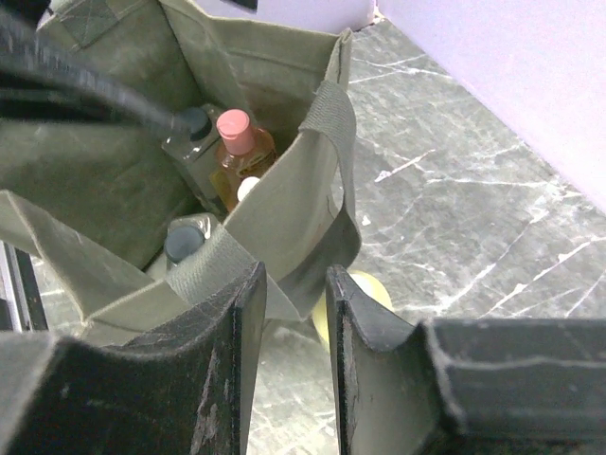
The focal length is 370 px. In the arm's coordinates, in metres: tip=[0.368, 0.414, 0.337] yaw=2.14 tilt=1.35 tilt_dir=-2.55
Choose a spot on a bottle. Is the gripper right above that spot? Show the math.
Bottle: pixel (244, 154)
Spot straight below the gripper: (329, 362)
Gap right in the picture: about -0.072 m
Gap up in the picture: about 0.170 m
Picture right, in the arm's axes = (cos(yaw), sin(yaw)) = (cos(2.14), sin(2.14)) = (-0.539, 0.842)
Picture up, in the arm's axes = (-sin(yaw), cos(yaw)) = (-0.842, -0.539)
Move = gap right * picture right + gap up * picture up = -0.072 * (-0.539, 0.842) + 0.170 * (-0.842, -0.539) = (-0.104, -0.152) m
New position = tip + move = (0.368, 0.414) + (-0.104, -0.152) = (0.264, 0.262) m
Length of the move = sqrt((-0.104)^2 + (-0.152)^2) = 0.184 m
Lined up (within 0.02 m)? 0.184 >= 0.02, so no
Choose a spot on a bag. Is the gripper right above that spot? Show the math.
Bag: pixel (91, 194)
Spot straight below the gripper: (329, 362)
Gap right in the picture: about -0.232 m
Gap up in the picture: about 0.142 m
Picture right, in the arm's axes = (cos(yaw), sin(yaw)) = (cos(2.14), sin(2.14)) = (-0.539, 0.842)
Picture up, in the arm's axes = (-sin(yaw), cos(yaw)) = (-0.842, -0.539)
Move = gap right * picture right + gap up * picture up = -0.232 * (-0.539, 0.842) + 0.142 * (-0.842, -0.539) = (0.005, -0.272) m
New position = tip + move = (0.368, 0.414) + (0.005, -0.272) = (0.373, 0.142) m
Length of the move = sqrt(0.005^2 + (-0.272)^2) = 0.272 m
Lined up (within 0.02 m)? 0.272 >= 0.02, so no
